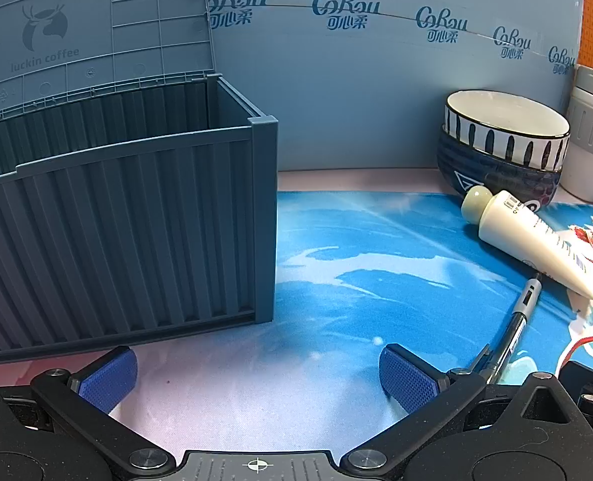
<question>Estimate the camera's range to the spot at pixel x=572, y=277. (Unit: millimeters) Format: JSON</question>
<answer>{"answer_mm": 181}</answer>
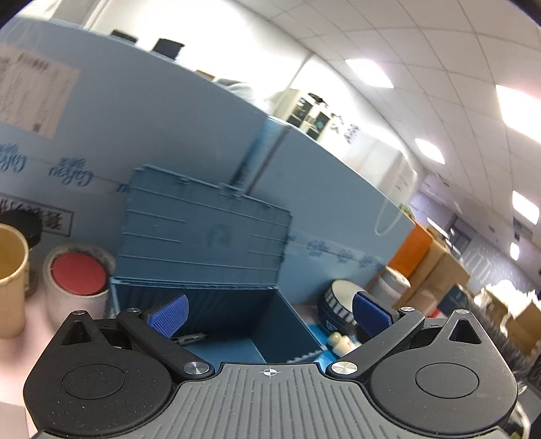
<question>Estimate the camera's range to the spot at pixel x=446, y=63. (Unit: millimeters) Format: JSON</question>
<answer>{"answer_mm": 1595}</answer>
